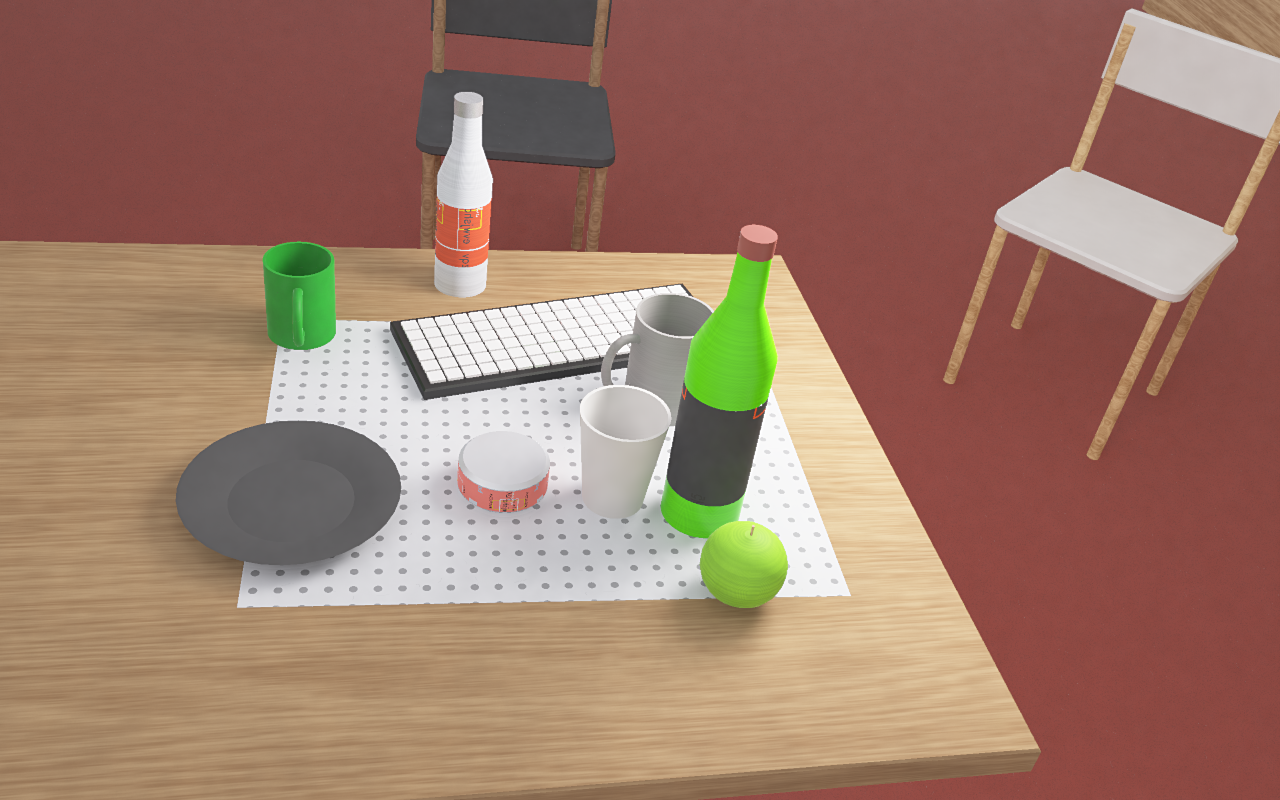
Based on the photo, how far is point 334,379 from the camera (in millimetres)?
1234

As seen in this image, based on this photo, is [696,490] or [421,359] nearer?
[696,490]

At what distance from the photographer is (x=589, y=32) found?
2.884 metres

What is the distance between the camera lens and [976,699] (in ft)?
3.291

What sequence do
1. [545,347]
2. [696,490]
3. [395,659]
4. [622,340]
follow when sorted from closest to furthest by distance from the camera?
[395,659]
[696,490]
[622,340]
[545,347]

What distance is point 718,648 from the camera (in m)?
1.011

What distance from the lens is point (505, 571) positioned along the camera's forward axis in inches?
41.33

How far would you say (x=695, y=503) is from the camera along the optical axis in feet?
3.585

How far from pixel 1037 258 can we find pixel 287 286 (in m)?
2.324

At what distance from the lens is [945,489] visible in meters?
2.615

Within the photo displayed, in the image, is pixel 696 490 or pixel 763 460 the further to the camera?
pixel 763 460

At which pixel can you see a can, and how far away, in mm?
[503,471], 1101 mm

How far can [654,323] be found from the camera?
4.123 ft

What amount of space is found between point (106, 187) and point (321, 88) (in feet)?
2.880

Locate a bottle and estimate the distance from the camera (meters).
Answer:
(723, 398), 1.019 meters

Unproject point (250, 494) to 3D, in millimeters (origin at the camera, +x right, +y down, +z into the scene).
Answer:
(-349, 85, 1079)

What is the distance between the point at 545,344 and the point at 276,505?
0.355 m

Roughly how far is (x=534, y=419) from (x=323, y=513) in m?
0.245

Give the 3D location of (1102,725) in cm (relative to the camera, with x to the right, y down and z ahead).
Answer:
(82.2, 57.8, 213.9)
